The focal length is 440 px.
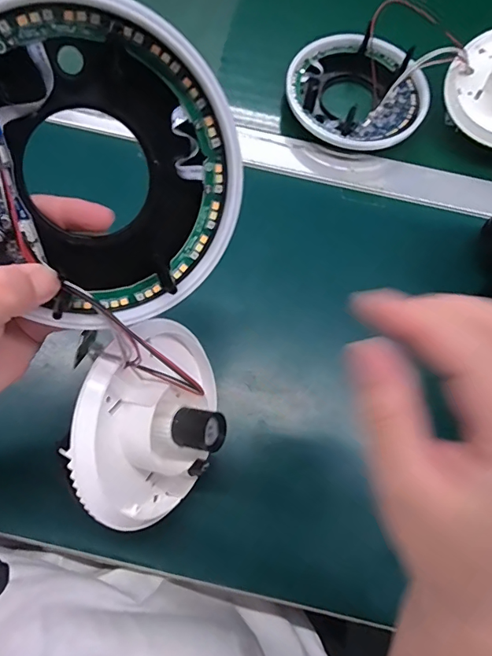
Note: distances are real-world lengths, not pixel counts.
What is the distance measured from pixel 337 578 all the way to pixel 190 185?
11.13 inches

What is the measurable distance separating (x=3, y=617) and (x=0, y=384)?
11.6 centimetres

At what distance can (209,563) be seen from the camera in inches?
13.51

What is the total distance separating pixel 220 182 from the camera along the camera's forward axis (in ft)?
0.71

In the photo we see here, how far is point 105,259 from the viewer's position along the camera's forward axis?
22.0 cm

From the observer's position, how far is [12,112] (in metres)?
0.18

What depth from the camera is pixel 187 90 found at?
19.6 cm

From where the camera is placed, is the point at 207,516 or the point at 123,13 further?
the point at 207,516

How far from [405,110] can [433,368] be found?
1.242 ft

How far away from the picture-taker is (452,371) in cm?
15.1

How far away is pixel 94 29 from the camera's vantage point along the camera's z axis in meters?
0.18

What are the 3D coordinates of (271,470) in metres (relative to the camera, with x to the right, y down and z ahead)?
(0.020, 0.118, 0.365)

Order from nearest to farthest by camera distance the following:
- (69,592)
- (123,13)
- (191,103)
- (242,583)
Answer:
(123,13), (191,103), (69,592), (242,583)

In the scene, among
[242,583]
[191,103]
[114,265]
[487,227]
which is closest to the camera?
[191,103]

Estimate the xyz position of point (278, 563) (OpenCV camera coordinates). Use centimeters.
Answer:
(2.4, 17.9, 33.5)

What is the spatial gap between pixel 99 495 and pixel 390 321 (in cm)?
18.3

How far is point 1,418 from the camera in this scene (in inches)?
13.04

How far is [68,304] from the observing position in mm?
214

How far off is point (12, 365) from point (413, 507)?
0.657 feet

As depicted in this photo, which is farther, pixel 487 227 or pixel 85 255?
pixel 487 227

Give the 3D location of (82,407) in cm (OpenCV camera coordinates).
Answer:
(-8.6, 4.2, 23.0)

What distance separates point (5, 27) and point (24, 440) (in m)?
0.28

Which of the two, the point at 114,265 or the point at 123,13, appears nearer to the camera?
the point at 123,13
